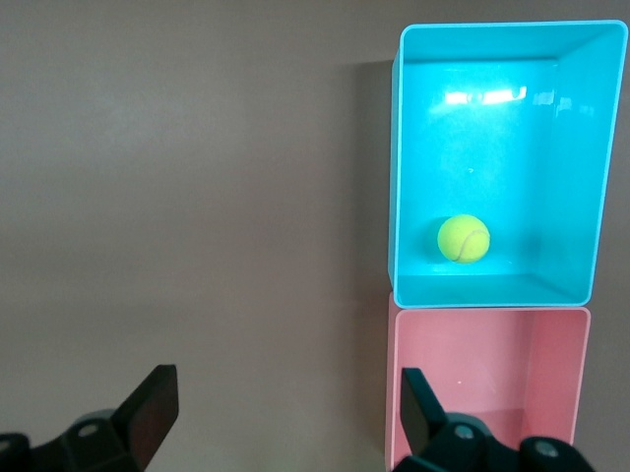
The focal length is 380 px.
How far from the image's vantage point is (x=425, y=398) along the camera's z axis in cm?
12.3

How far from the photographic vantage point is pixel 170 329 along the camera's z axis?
58.2cm

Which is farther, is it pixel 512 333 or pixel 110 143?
pixel 512 333

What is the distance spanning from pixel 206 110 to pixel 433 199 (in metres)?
0.338

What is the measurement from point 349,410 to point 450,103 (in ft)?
1.590

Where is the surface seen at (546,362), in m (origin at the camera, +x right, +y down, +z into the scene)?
(0.330, 0.180, 0.543)

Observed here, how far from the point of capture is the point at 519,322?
56.8 cm

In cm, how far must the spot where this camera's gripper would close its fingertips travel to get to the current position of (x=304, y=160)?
40.1

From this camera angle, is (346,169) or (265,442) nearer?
(346,169)

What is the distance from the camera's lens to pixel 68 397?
1.993 feet

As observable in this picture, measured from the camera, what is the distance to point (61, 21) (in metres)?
0.497

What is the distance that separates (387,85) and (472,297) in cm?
30.0

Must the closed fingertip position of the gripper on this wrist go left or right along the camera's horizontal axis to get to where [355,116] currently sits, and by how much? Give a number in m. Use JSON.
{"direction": "right", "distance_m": 0.063}

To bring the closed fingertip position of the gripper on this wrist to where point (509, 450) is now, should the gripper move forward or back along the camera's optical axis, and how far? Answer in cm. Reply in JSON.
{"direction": "back", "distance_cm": 5.9}

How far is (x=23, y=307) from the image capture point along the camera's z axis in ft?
1.894

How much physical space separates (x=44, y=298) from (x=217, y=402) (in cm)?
30.9

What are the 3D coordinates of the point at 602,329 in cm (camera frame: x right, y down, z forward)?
(43.3, 14.0, 57.3)

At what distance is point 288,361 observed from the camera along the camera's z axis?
590 mm

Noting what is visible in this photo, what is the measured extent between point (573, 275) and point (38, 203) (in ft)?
2.423

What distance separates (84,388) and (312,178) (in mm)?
495

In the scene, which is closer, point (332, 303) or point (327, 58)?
point (327, 58)

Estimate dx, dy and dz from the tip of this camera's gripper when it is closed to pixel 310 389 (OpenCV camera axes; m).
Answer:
(0.000, 0.181, 0.436)

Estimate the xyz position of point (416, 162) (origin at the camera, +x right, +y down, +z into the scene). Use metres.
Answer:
(0.138, -0.104, 0.529)

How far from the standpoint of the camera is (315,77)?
50.7 cm

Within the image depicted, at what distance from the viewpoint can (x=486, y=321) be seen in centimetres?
56.8
